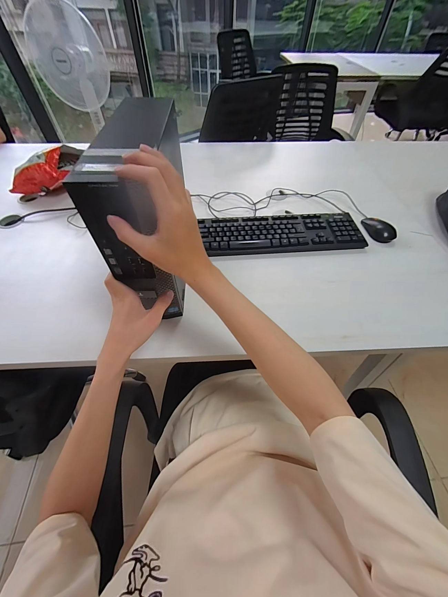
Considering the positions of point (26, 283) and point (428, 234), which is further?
point (428, 234)

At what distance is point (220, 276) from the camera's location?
0.324 meters

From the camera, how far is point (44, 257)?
590mm

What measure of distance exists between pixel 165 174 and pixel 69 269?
0.444 meters

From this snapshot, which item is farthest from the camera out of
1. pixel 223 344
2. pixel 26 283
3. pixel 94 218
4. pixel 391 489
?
pixel 26 283

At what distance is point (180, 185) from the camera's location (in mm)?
287

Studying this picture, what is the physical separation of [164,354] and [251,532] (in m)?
0.276

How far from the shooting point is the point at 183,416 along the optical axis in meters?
0.498

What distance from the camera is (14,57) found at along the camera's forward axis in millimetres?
1636

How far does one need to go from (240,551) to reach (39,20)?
88.25 inches

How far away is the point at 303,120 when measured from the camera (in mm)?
1815

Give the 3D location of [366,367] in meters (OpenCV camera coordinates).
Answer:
(0.549, 0.265, 0.907)

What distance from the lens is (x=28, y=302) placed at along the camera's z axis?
0.512 metres

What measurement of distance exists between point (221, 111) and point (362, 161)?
0.653 m

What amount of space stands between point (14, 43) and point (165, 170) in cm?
256.3

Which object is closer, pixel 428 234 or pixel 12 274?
pixel 12 274

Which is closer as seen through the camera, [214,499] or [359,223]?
[214,499]

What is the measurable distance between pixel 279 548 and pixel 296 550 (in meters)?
0.020

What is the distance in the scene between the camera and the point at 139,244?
287mm

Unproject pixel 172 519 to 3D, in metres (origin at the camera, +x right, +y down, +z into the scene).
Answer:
(-0.065, 0.280, 0.300)

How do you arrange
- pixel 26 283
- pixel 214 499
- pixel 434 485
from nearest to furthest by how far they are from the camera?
pixel 214 499, pixel 26 283, pixel 434 485

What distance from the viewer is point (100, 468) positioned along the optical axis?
0.358 metres

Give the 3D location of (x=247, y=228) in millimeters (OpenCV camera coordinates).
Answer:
(63, -188, 635)
